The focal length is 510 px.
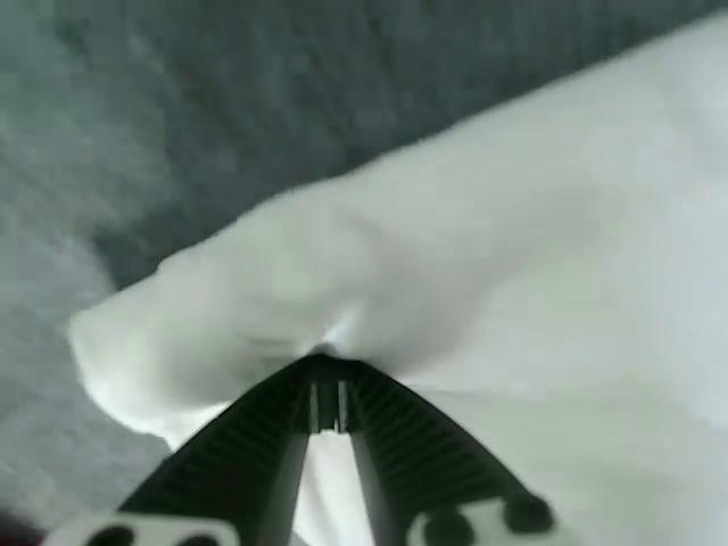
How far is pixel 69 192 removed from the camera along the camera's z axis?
0.093 m

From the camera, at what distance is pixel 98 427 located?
0.123 metres

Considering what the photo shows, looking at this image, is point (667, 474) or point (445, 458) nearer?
point (445, 458)

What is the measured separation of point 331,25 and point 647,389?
4.59 inches

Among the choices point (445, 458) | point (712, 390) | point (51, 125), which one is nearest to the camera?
point (51, 125)

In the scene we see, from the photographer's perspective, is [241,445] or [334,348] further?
[334,348]

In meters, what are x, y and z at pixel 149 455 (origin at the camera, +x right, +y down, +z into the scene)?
(-0.054, 0.046, 0.130)

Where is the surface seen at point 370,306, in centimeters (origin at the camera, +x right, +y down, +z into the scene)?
(0.2, 0.8, 13.0)

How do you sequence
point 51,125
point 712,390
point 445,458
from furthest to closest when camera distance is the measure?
point 712,390, point 445,458, point 51,125

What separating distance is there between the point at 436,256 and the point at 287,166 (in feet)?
0.115

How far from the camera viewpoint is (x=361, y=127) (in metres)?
0.091

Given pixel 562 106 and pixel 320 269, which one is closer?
pixel 562 106

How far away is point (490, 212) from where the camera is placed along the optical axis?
0.102 m

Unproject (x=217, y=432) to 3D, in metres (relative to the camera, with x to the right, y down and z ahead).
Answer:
(-0.033, 0.037, 0.119)

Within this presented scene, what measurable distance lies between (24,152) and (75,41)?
0.022m

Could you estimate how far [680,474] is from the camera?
0.504 ft

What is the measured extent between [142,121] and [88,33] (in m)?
0.015

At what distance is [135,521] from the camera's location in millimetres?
89

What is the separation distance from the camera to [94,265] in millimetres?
101

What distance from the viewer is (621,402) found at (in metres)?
0.135

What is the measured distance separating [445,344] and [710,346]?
6.5 cm

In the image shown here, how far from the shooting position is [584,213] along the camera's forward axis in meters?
0.104

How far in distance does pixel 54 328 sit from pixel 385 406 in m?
0.077
